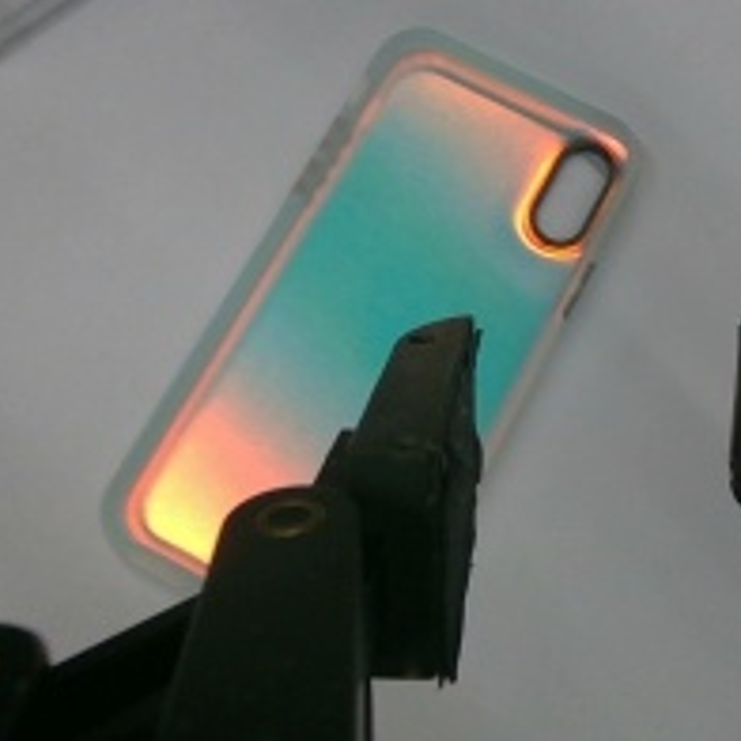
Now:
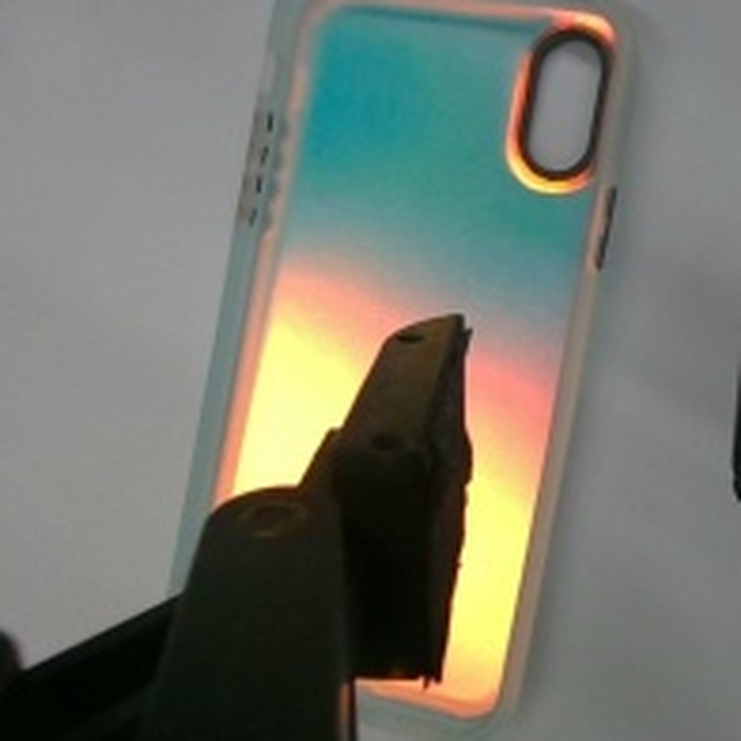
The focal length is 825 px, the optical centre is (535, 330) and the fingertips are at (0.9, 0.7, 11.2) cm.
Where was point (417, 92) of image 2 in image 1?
[463, 148]
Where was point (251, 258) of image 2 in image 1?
[288, 226]
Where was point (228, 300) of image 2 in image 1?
[254, 260]
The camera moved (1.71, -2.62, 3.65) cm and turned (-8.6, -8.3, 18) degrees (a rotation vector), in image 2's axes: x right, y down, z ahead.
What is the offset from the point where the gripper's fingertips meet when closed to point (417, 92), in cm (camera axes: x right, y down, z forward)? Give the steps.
Match in image 1: (463, 148)
Lens distortion: small
Without the rotation = (463, 148) rotated by (8.6, 8.3, -18) degrees = (506, 30)
Parallax in x = 506 - 417 = 89 px
Pixels from centre = 506 - 535 = -29 px
Depth = (focal length * move right - pixels from centre * move ahead) / parallax = (825 * 1.71 - (-29) * 3.65) / 89 = (1410.75 - (-105.85)) / 89 = 1516.6 / 89 = 17.0 cm
Right of the camera = (x - centre x) * depth / focal length = (417 - 535) * 17.0 / 825 = -2.4 cm
Down from the camera = (y - centre y) * depth / focal length = (92 - 330) * 17.0 / 825 = -4.9 cm
From the fingertips = (right, down, depth) - fingertips = (-2.4, -4.9, 17.0) - (0.9, 0.7, 11.2) = (-3.3, -5.6, 5.8) cm
Between the fingers? no
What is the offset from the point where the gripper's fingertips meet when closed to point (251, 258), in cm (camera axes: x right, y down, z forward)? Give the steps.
Match in image 1: (288, 226)
Lens distortion: small
Without the rotation = (288, 226) rotated by (8.6, 8.3, -18) degrees = (369, 168)
Parallax in x = 369 - 251 = 118 px
Pixels from centre = 369 - 535 = -166 px
Depth = (focal length * move right - pixels from centre * move ahead) / parallax = (825 * 1.71 - (-166) * 3.65) / 118 = (1410.75 - (-605.9)) / 118 = 2016.65 / 118 = 17.1 cm
Right of the camera = (x - centre x) * depth / focal length = (251 - 535) * 17.1 / 825 = -5.9 cm
Down from the camera = (y - centre y) * depth / focal length = (258 - 330) * 17.1 / 825 = -1.5 cm
From the fingertips = (right, down, depth) - fingertips = (-5.9, -1.5, 17.1) - (0.9, 0.7, 11.2) = (-6.8, -2.2, 5.9) cm
Between the fingers? no
